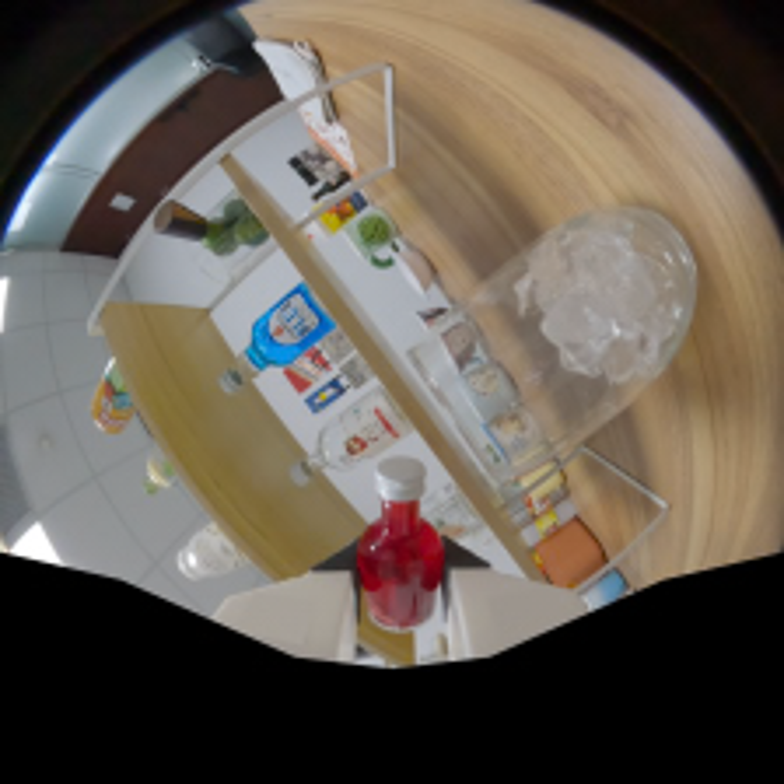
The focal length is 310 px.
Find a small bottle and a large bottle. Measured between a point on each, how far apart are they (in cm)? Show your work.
Small bottle: pixel (397, 558), depth ≈ 9.7 cm
Large bottle: pixel (372, 421), depth ≈ 19.2 cm
Difference in the image plane ≈ 4.3 cm
Depth difference = 19.2 − 9.7 = 9.5 cm
Total distance = √(difference in the image plane² + depth difference²) = √(4.3² + 9.5²) = 10.4 cm
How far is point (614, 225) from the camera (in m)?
0.074
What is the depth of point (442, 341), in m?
0.090
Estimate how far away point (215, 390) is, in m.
0.284
